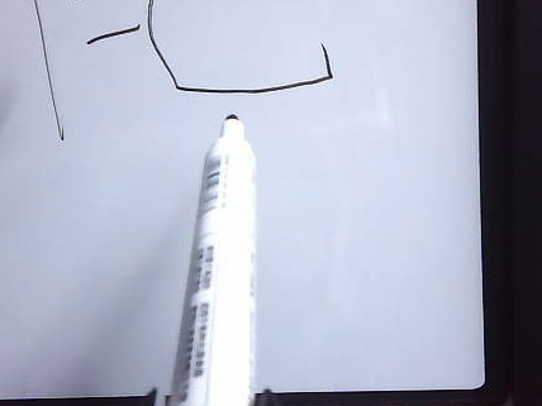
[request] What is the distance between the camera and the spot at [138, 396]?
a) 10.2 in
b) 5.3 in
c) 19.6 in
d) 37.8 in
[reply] c
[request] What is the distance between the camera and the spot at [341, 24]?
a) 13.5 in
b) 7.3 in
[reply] a
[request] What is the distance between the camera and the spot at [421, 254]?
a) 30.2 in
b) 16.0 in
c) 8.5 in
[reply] b
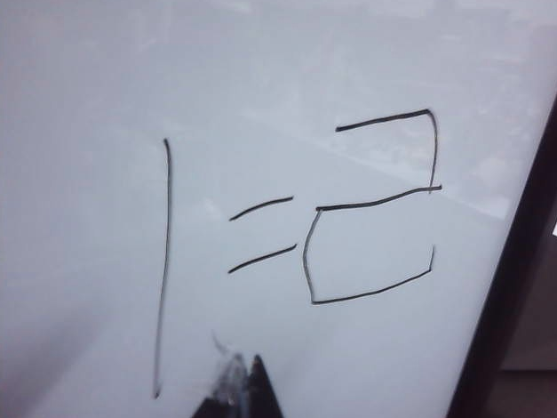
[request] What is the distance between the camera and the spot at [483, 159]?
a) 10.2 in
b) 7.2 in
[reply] a
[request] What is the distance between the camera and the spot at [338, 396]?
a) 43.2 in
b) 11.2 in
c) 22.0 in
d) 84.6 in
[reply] b
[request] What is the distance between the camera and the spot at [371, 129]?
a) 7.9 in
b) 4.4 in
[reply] a
